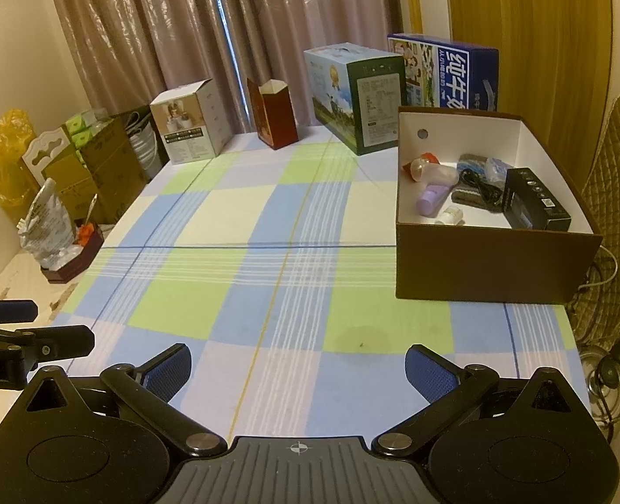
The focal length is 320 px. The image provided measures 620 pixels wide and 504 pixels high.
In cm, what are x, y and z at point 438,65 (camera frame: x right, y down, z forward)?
(26.3, -38.1, 55.4)

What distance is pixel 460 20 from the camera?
0.55 m

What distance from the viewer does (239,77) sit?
4.716 ft

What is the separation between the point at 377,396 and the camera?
0.30 metres

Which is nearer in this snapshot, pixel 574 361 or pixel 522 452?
pixel 522 452

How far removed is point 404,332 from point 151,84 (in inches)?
68.61

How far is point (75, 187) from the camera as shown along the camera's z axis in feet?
3.55

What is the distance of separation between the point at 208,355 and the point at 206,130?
0.56 m

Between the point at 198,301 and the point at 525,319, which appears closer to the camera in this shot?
the point at 525,319

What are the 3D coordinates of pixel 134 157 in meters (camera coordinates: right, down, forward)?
(-0.865, -0.480, 1.419)

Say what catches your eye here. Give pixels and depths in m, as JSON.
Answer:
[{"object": "cloth", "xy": [255, 227], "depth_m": 0.537}, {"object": "pink-white bottle", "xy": [435, 170], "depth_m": 0.511}, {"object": "brown open box", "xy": [492, 263], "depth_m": 0.311}, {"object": "black carton", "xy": [536, 204], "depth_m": 0.355}, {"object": "small white bottle", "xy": [452, 215], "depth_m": 0.439}, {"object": "purple tube", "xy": [433, 199], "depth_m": 0.471}]

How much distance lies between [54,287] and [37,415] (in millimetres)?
1297

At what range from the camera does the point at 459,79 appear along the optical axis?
20.59 inches

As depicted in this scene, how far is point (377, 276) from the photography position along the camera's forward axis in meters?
0.42

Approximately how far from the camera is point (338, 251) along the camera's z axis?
18.33 inches

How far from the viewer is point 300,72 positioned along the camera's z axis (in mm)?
1426

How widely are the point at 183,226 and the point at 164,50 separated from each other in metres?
1.34

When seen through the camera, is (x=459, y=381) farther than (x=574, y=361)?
No
